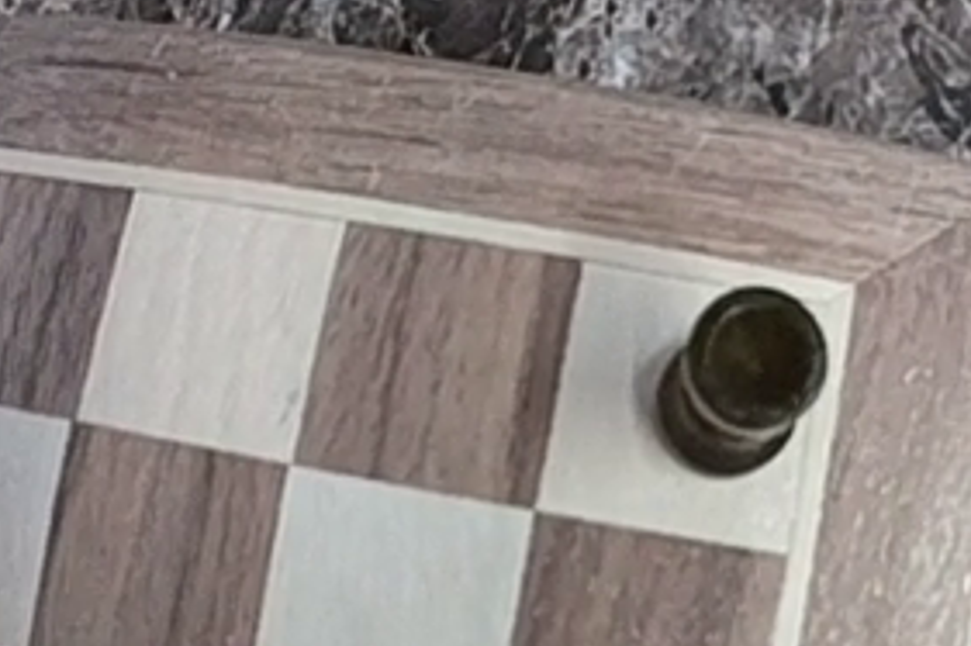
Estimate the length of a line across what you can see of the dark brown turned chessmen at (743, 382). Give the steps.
True size ≈ 1.2 cm
Edges: (685, 345), (795, 416)
Size in pixels = √((795 - 685)² + (416 - 345)²) = 131 px
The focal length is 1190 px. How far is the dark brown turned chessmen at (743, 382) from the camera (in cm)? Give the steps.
Distance = focal length × true size / size in pixels = 1190 × 1.2 / 131 = 10.9 cm
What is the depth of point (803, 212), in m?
0.143
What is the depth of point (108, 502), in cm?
13.7
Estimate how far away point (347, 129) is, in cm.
14.4
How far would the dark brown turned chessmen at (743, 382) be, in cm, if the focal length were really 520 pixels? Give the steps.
Distance = focal length × true size / size in pixels = 520 × 1.2 / 131 = 4.8 cm
